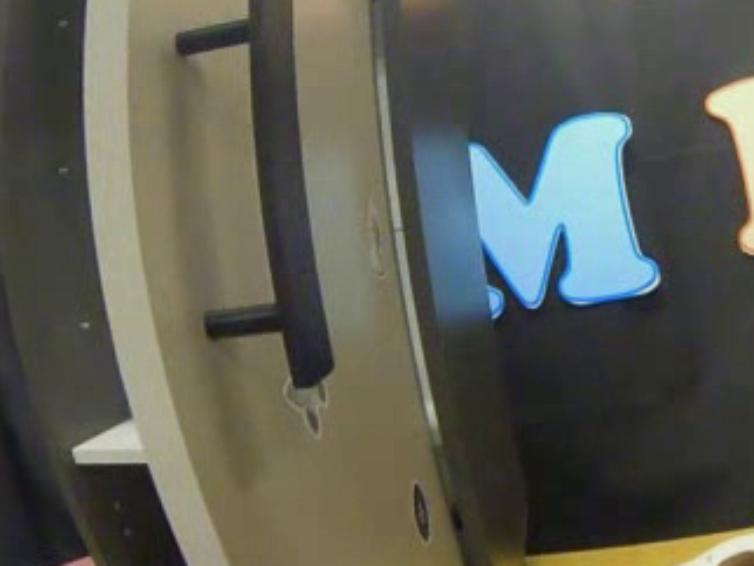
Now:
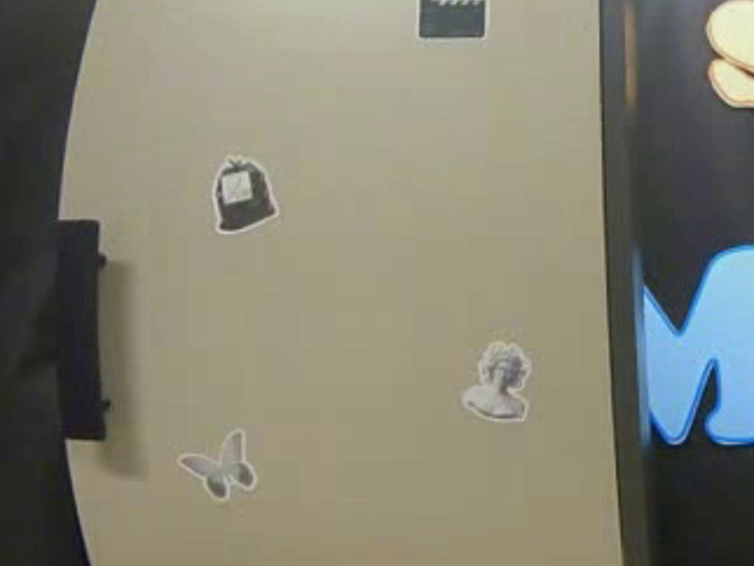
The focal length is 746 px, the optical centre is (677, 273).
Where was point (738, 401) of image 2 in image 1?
[587, 262]
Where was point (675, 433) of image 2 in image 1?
[532, 297]
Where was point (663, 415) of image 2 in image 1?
[519, 280]
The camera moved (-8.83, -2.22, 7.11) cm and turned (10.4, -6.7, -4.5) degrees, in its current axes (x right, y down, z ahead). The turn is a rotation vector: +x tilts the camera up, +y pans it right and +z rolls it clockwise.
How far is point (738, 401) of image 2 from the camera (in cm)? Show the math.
Same point in image 1: (587, 262)
Lens distortion: too large to triangulate
Depth ≈ 92.8 cm
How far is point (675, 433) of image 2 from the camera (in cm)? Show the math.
Same point in image 1: (532, 297)
Lens distortion: too large to triangulate
Depth ≈ 92.3 cm
